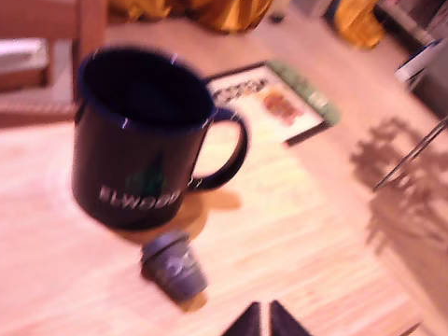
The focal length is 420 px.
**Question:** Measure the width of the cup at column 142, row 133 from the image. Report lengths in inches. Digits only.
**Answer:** 4.6

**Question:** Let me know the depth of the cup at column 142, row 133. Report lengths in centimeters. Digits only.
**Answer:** 22.9

